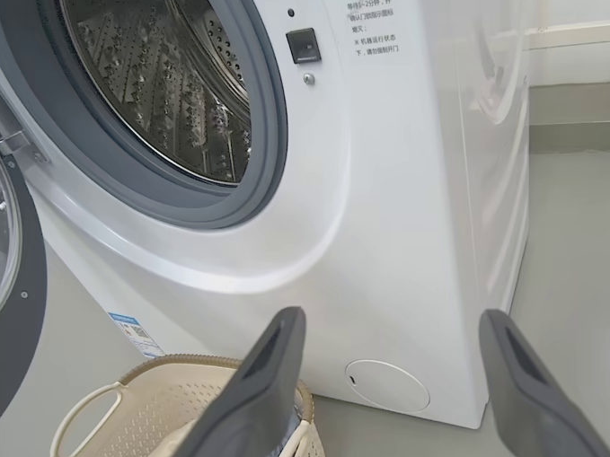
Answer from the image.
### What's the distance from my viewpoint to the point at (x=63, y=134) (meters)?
~0.466 meters

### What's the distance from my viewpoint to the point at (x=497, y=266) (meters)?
~0.476 meters

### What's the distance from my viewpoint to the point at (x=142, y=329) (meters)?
~0.671 meters

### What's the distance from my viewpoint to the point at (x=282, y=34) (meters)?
~0.296 meters

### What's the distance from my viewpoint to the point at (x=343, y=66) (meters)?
~0.279 meters

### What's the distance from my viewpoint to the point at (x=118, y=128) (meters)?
~0.512 meters

